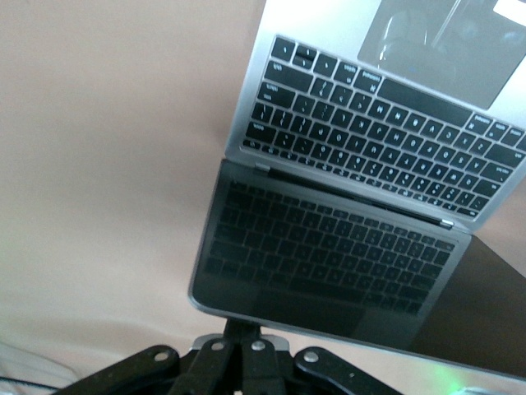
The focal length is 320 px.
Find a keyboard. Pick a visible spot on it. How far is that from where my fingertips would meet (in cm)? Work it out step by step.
Where the fingertips would meet: pixel (245, 321), depth ≈ 16.4 cm
Keyboard: pixel (327, 114), depth ≈ 28.9 cm
Ahead = object depth - fingertip depth = 28.9 - 16.4 = 12.5 cm
Right of the fingertips ≈ 6.7 cm
Down from the fingertips ≈ -14.1 cm
Distance = √(ahead² + right² + down²) = √(12.5² + 6.7² + (-14.1)²) = 20.0 cm
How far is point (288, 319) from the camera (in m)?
0.148
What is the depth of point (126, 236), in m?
0.364
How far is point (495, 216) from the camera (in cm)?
35.7
